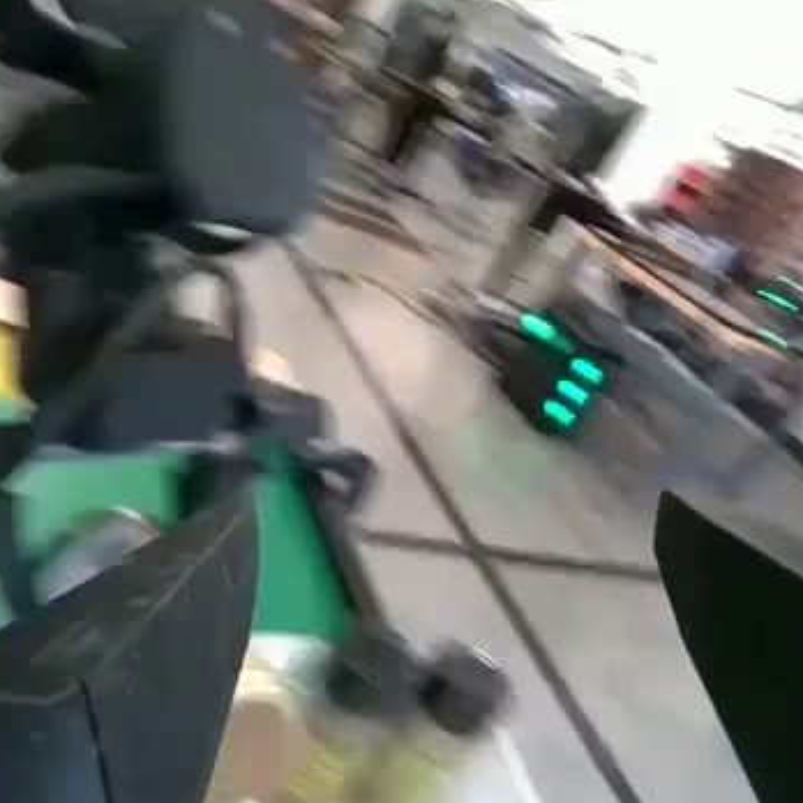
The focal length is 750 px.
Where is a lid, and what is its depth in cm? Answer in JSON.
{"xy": [464, 684], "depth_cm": 35.7}
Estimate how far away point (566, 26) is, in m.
4.701
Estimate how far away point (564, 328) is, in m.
3.714
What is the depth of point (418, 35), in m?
5.000
